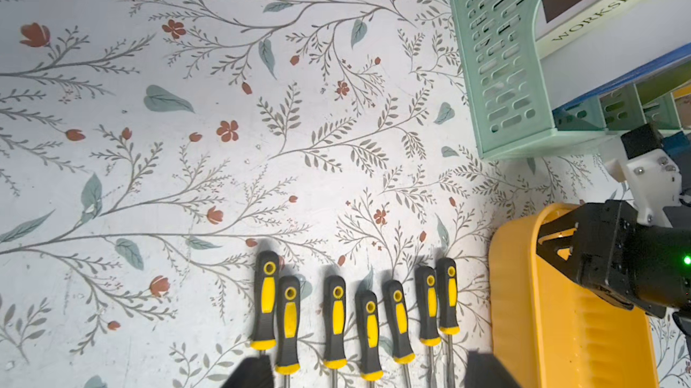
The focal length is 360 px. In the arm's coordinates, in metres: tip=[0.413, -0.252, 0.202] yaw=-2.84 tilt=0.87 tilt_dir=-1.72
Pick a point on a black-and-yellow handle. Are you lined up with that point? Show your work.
Black-and-yellow handle: at (334, 297)
Going straight down, the gripper lands at: (241, 317)
Gap right in the image ~ 0.065 m
Gap up in the image ~ 0.012 m
Image right, in the arm's axes = (cos(yaw), sin(yaw)) = (cos(-2.84), sin(-2.84)) = (-0.955, -0.297)
Image up, in the arm's axes = (-sin(yaw), cos(yaw)) = (0.297, -0.955)
Move = gap right * image right + gap up * image up = 0.065 * (-0.955, -0.297) + 0.012 * (0.297, -0.955) = (-0.059, -0.031) m
New position = tip + move = (0.413, -0.252) + (-0.059, -0.031) = (0.354, -0.283) m
Distance to move = sqrt((-0.059)**2 + (-0.031)**2) = 0.067 m
Lined up (within 0.02 m)? 0.067 >= 0.02, so no
